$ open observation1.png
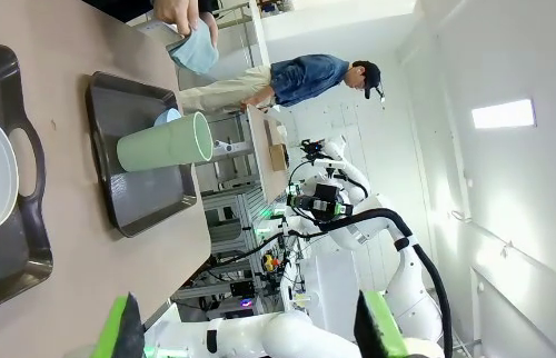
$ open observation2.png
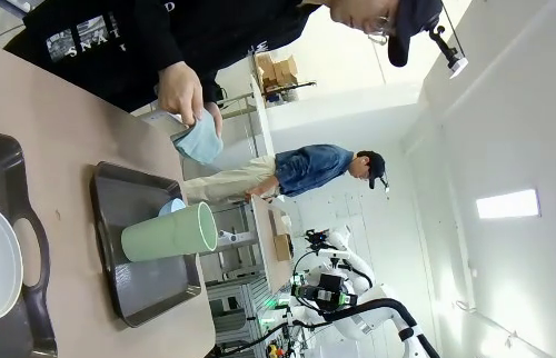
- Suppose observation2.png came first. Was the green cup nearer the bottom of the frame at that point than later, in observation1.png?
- Yes.
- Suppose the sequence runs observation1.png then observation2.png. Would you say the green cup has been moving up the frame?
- No.
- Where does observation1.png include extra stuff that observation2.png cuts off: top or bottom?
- Bottom.
